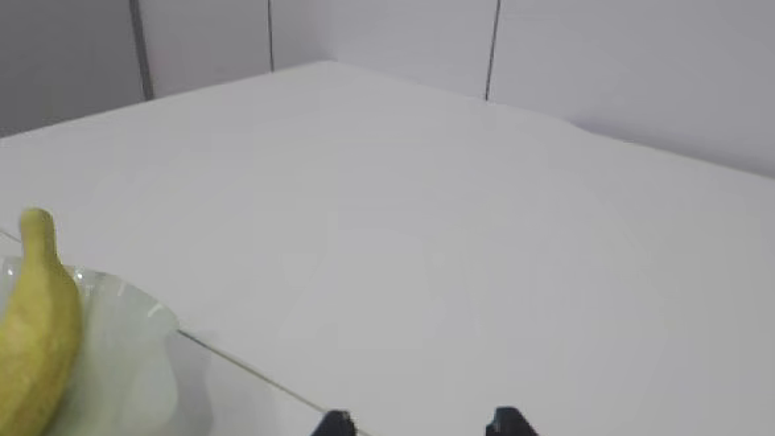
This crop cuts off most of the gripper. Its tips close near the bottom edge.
Question: How much do the fingers need to go left or right to get in line with the plate near <119, 423>, in mm?
Answer: 145 left

Question: How far apart are the fingertips and the banana near <33, 344>, in mm? Just the number.
Answer: 295

Question: Work out how far the plate near <119, 423> is from the camera's viewpoint. Measure in mm. Just the number.
Answer: 322

